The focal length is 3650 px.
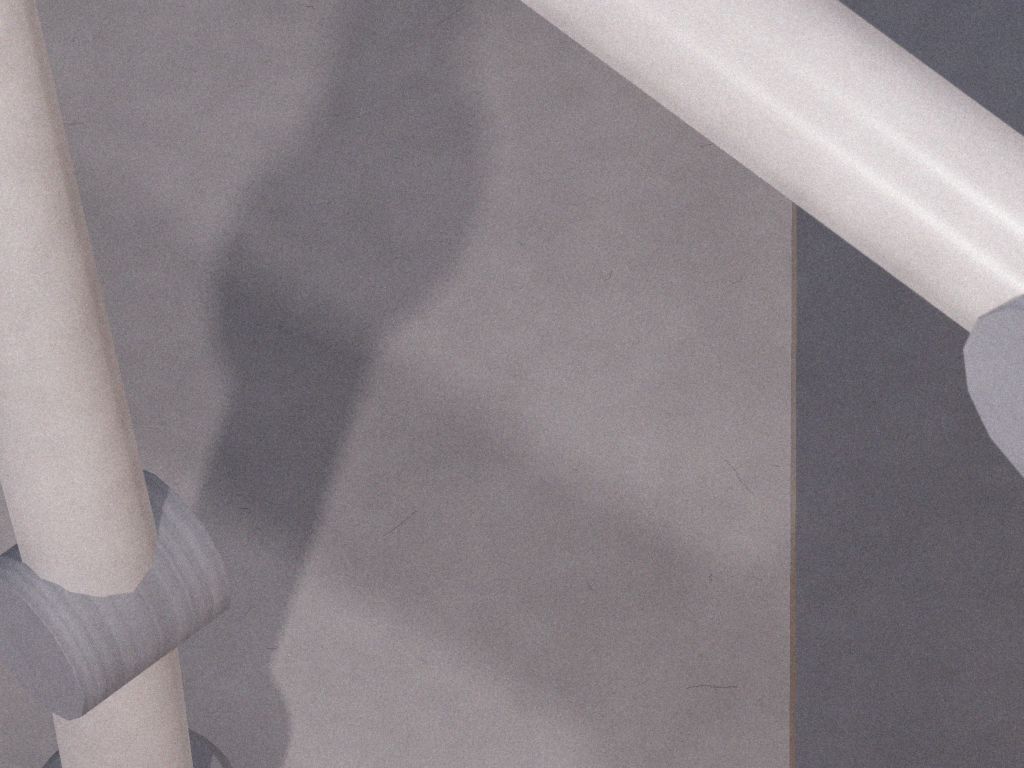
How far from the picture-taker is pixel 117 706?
3.664 ft

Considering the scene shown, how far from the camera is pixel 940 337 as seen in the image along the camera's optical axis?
228.1cm

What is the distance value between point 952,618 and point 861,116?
1387 mm

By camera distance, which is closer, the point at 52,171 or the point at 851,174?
the point at 851,174

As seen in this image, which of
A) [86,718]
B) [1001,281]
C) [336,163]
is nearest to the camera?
[1001,281]

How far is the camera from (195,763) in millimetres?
1201

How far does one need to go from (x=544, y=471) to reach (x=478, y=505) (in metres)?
0.029

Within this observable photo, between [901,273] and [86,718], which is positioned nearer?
[901,273]

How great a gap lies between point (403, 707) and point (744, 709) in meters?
0.118

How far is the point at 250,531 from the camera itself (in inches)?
51.52

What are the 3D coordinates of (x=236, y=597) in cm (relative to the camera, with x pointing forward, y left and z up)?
(128.9, 9.7, -7.5)

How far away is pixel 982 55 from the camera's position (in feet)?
8.019

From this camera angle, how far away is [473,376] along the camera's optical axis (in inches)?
53.36

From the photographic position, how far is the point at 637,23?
78.4 cm

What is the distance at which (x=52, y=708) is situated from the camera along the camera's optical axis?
1106mm

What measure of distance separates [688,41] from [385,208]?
63.6cm

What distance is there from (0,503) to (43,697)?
221 mm

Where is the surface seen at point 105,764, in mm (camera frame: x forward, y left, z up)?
(1140, 127, -119)

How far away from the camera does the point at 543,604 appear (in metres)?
1.286

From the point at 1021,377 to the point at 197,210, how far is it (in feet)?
2.206

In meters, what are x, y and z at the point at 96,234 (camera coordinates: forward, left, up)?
(1.404, 0.160, 0.058)

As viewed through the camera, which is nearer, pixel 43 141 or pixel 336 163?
pixel 43 141

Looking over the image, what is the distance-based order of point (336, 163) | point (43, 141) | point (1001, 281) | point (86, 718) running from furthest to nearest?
point (336, 163) → point (86, 718) → point (43, 141) → point (1001, 281)
